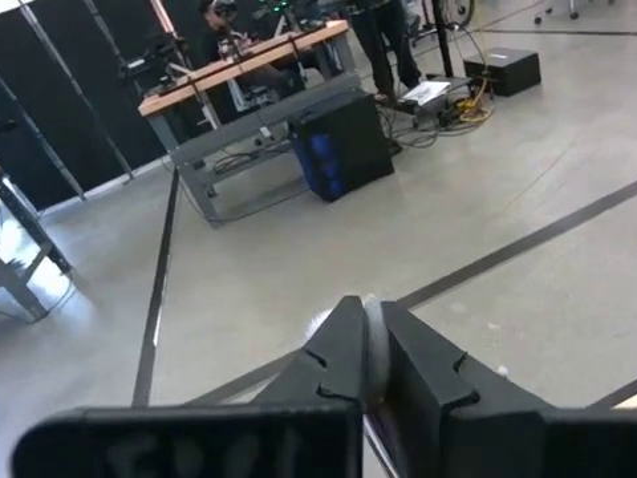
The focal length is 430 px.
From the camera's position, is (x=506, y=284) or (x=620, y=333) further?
(x=506, y=284)

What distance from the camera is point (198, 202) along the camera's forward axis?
8.552ft

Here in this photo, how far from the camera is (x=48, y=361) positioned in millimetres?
2091

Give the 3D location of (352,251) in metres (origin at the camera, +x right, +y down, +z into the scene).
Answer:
(0.153, 0.056, 1.931)

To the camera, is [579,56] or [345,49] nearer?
[345,49]

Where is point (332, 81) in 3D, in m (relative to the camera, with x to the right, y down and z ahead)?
(0.081, -0.891, 2.439)

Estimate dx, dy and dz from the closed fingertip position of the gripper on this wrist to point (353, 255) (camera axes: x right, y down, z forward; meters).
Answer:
(0.142, 0.053, 1.788)

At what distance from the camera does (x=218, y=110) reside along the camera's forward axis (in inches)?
98.66

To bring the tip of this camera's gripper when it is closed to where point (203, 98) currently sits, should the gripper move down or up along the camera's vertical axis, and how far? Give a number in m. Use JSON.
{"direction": "up", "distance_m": 0.771}

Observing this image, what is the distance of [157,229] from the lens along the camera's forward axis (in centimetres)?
304.7

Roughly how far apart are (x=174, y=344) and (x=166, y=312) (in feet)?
0.921

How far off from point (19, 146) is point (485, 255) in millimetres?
4287

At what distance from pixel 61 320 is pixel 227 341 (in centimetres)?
125.7

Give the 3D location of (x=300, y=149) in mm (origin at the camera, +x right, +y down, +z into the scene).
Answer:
(-94, -479, 2310)

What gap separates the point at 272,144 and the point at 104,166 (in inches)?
96.14

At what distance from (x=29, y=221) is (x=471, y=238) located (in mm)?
2673

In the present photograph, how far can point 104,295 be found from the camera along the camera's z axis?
8.093 feet

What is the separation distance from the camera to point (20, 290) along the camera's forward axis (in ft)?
7.966

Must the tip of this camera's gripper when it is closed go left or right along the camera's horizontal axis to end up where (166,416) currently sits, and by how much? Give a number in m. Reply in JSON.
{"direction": "left", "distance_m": 0.027}

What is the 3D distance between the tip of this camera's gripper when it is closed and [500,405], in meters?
0.052

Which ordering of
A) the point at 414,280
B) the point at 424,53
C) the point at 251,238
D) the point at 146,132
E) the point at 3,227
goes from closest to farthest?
the point at 414,280, the point at 251,238, the point at 3,227, the point at 424,53, the point at 146,132

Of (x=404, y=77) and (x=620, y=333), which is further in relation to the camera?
(x=404, y=77)

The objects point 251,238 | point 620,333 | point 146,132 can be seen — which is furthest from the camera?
point 146,132

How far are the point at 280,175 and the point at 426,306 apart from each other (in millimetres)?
1796

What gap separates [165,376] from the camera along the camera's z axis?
1.687 metres

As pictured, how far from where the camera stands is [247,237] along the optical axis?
2.420m

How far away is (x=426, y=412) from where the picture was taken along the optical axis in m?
0.067
